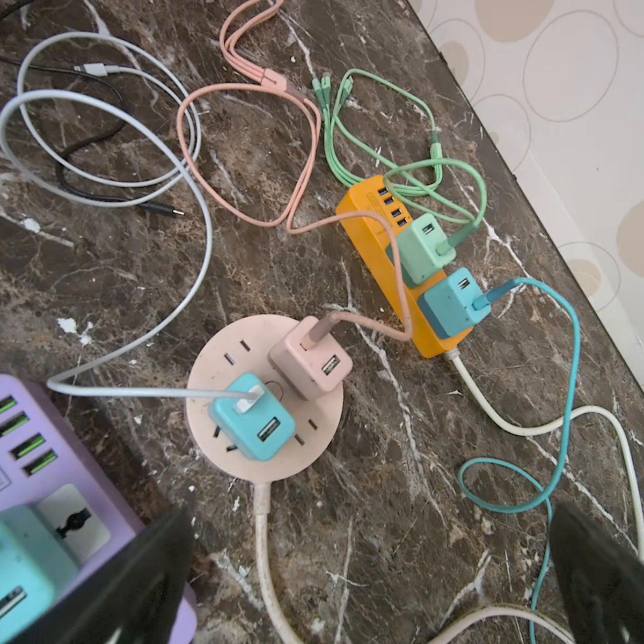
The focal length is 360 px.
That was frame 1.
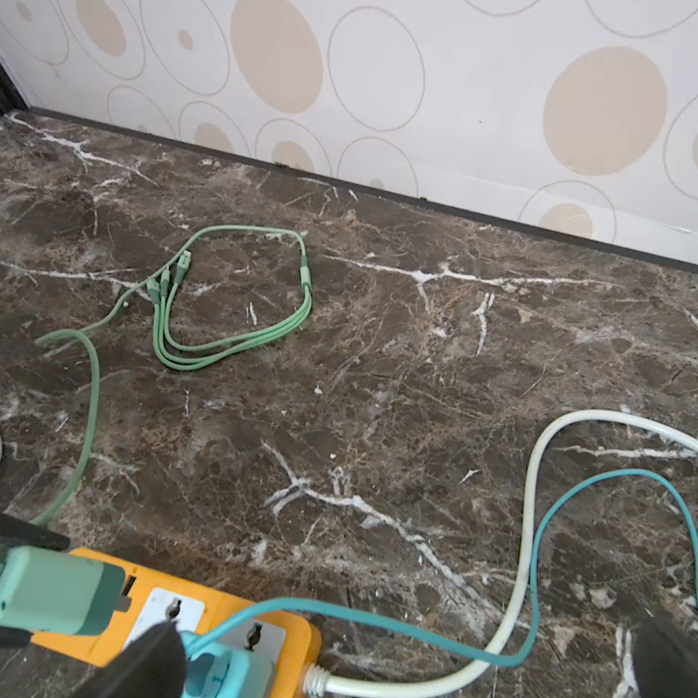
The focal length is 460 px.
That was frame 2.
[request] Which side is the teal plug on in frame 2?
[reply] Left
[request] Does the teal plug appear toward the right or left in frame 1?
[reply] Right
